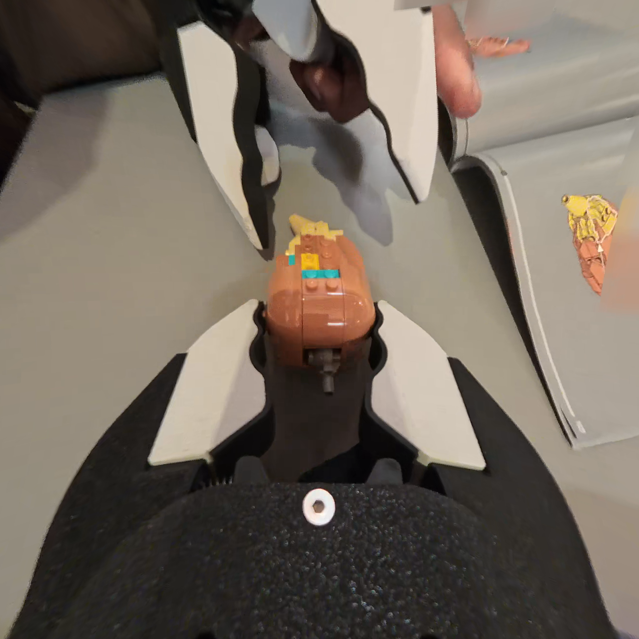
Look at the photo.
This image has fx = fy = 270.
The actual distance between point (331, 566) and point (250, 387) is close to 0.047 m.
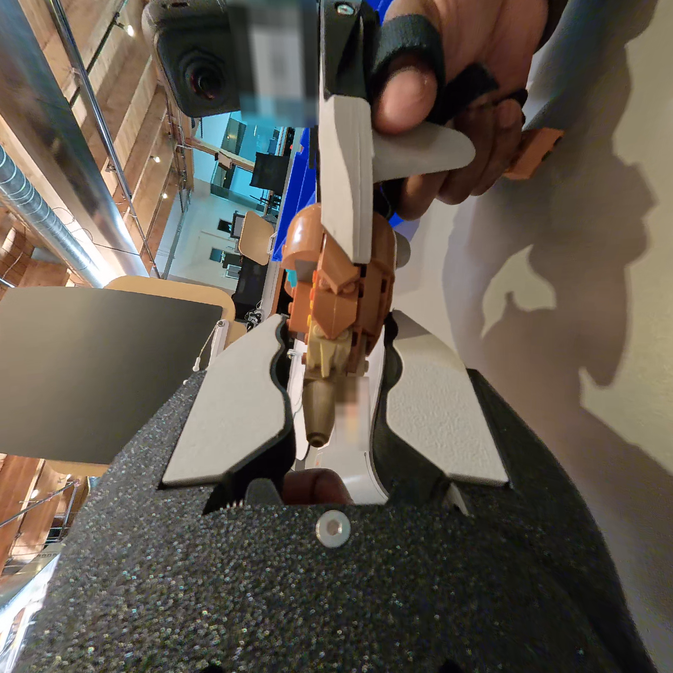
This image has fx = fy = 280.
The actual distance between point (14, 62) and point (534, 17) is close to 3.258 m.
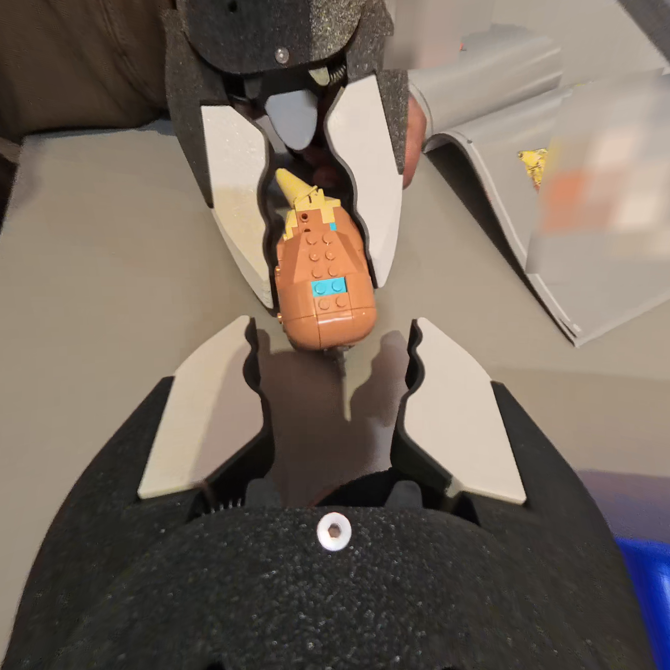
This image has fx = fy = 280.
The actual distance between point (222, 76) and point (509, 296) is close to 0.194 m.
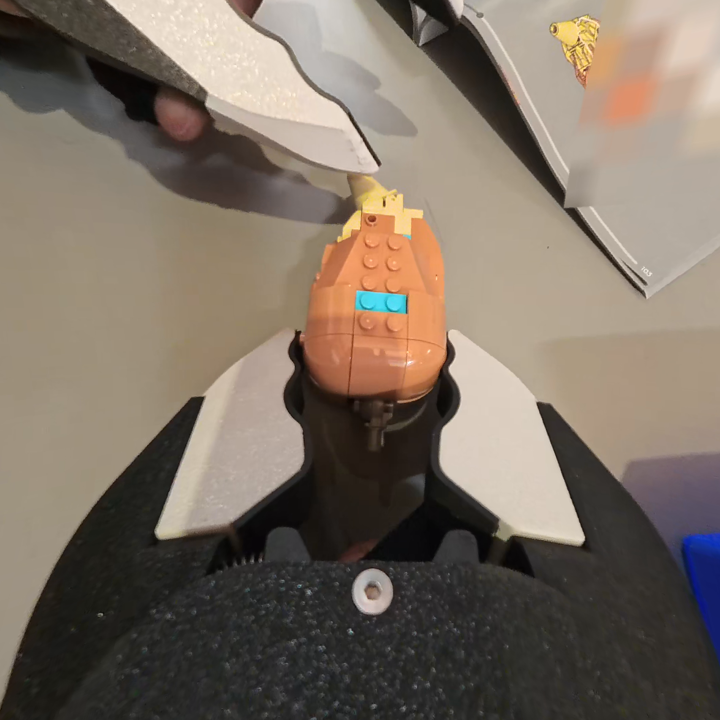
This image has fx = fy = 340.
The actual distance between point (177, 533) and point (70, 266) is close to 0.161 m.
